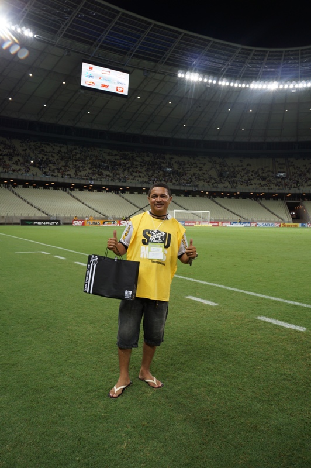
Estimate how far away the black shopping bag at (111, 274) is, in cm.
266.4
